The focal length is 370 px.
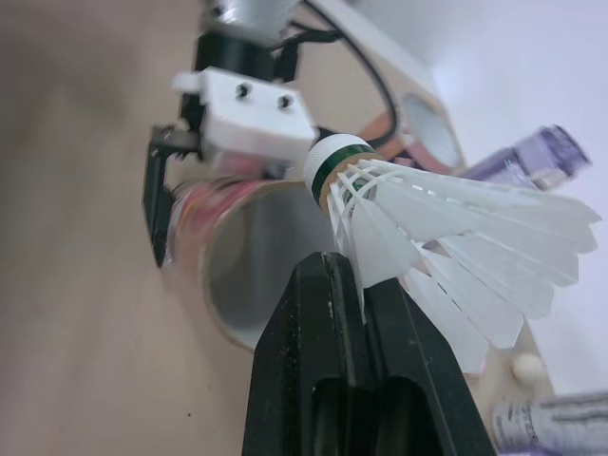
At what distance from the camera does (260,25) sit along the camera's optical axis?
0.639 feet

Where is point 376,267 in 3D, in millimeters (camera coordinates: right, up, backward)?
(15, -8, -77)

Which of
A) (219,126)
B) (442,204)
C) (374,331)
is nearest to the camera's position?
(374,331)

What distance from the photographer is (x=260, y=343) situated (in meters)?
0.066

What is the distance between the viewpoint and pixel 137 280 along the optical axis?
22.8 centimetres

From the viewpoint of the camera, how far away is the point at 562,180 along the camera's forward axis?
1.192 feet

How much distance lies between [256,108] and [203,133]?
0.080ft

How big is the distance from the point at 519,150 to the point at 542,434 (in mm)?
290

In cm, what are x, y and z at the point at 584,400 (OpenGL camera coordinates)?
(26.8, -16.4, -35.1)

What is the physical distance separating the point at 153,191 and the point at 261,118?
0.285 feet

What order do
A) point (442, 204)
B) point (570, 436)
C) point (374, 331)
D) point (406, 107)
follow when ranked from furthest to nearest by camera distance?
point (570, 436), point (406, 107), point (442, 204), point (374, 331)

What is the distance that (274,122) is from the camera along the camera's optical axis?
15.2cm

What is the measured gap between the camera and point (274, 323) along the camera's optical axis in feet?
0.222

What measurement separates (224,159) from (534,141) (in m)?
0.371

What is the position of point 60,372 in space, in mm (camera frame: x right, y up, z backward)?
(-123, -72, -185)

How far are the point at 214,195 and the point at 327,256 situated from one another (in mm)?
88

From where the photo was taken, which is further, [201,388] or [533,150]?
[533,150]

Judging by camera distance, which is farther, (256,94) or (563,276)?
(256,94)

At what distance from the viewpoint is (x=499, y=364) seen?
1.538 feet

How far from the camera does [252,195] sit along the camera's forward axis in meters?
0.135

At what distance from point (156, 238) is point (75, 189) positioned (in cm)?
6.4

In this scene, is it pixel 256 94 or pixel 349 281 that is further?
pixel 256 94

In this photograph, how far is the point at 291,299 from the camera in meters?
0.070
